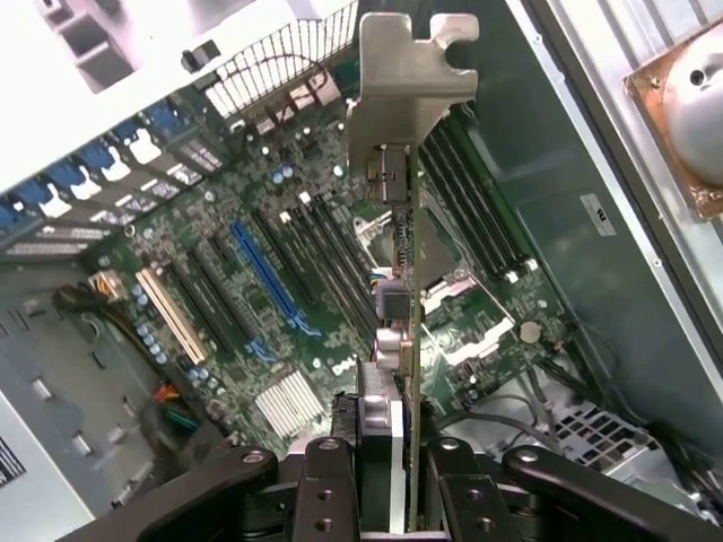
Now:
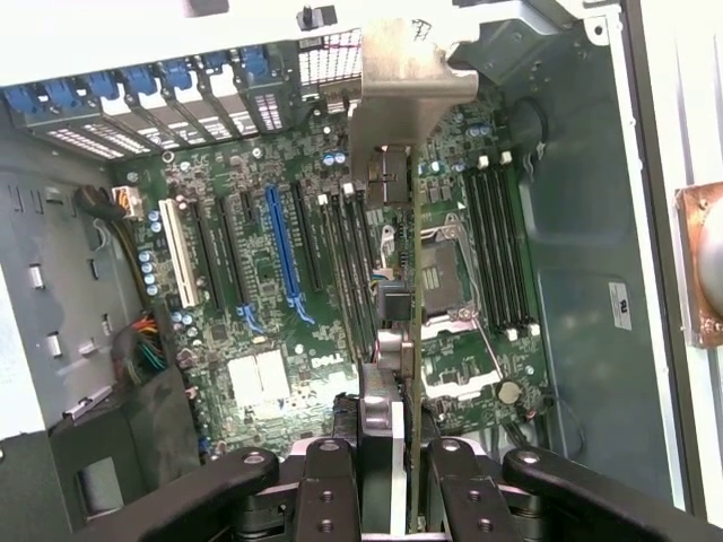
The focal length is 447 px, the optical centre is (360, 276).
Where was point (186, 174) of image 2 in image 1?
[152, 240]
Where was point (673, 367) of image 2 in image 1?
[666, 257]
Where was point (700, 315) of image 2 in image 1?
[691, 191]
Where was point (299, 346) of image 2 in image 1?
[316, 360]
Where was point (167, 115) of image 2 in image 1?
[108, 196]
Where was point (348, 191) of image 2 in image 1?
[306, 199]
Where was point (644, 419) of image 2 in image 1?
[658, 315]
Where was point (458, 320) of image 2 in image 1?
[455, 282]
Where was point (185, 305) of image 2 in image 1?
[196, 361]
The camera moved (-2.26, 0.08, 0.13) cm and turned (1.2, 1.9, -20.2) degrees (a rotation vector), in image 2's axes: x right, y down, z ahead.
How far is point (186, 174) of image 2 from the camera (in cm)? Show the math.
In image 1: (152, 240)
Lens distortion: small
Without the rotation = (152, 240) rotated by (-1.2, -1.9, 20.2) degrees = (159, 176)
Disparity in x = 159 - 186 = -27 px
Pixels from centre = 159 - 360 = -201 px
Depth = (focal length * move right - pixels from centre * move ahead) / disparity = (447 * (-2.26) - (-201) * 0.13) / (-27) = (-1010.22 - (-26.13)) / (-27) = -984.09 / (-27) = 36.4 cm
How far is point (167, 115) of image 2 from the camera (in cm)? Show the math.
In image 1: (108, 196)
Lens distortion: small
Without the rotation = (108, 196) rotated by (-1.2, -1.9, 20.2) degrees = (132, 119)
Disparity in x = 132 - 167 = -35 px
Pixels from centre = 132 - 360 = -228 px
Depth = (focal length * move right - pixels from centre * move ahead) / disparity = (447 * (-2.26) - (-228) * 0.13) / (-35) = (-1010.22 - (-29.64)) / (-35) = -980.58 / (-35) = 28.0 cm
